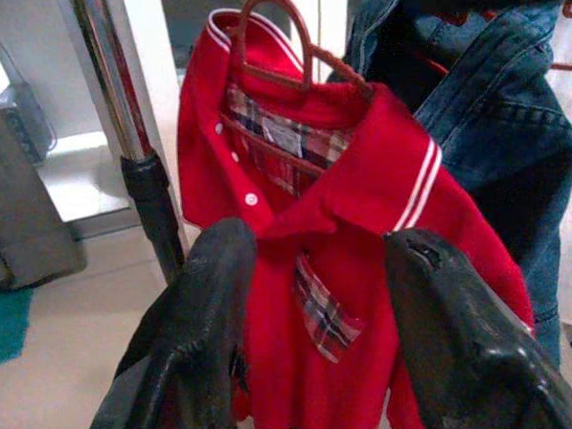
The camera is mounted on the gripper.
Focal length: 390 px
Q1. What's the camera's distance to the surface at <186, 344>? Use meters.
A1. 0.060 m, roughly.

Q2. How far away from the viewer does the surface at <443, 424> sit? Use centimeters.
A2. Somewhere near 6.8 cm.

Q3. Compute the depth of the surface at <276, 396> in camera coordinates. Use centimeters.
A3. Roughly 48.7 cm.

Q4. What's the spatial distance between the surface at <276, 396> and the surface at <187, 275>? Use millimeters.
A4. Roughly 468 mm.

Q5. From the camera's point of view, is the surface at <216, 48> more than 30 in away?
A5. no

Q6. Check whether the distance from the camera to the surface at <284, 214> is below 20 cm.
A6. no

